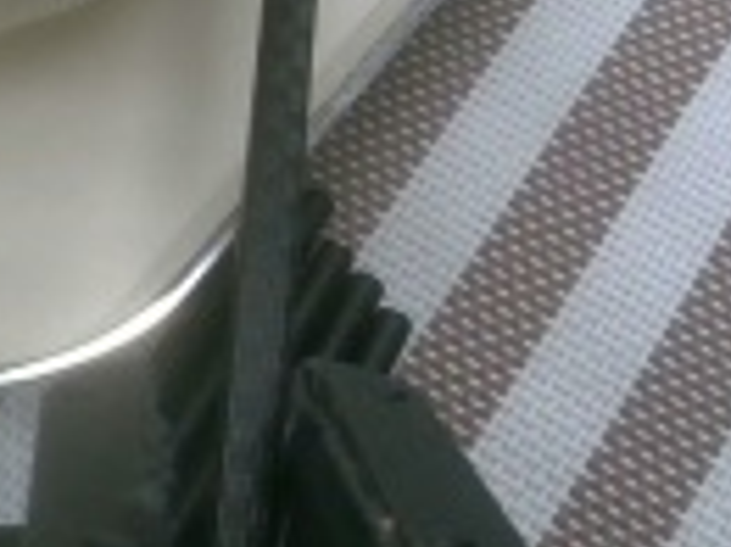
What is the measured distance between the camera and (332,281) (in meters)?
0.122

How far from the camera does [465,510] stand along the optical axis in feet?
0.252

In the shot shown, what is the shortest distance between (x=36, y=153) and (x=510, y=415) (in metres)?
0.062

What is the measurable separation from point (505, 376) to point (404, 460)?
63 mm

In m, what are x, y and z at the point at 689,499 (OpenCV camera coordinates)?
(0.035, 0.025, 0.142)

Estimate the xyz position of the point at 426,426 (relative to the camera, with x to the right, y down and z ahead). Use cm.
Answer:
(0.4, 1.1, 8.6)

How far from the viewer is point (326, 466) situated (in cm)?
8.4

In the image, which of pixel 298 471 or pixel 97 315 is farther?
pixel 97 315

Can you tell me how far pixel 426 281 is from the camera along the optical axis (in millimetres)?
146

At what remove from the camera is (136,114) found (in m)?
0.144

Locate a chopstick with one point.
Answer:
(276,231)

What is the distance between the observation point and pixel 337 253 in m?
0.133

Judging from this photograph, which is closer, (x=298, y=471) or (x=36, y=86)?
(x=298, y=471)

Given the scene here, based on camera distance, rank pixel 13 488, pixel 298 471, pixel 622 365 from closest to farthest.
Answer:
pixel 298 471 → pixel 13 488 → pixel 622 365

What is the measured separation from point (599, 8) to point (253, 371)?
0.303 ft

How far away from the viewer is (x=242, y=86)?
0.487 feet

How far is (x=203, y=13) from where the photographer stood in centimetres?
15.1
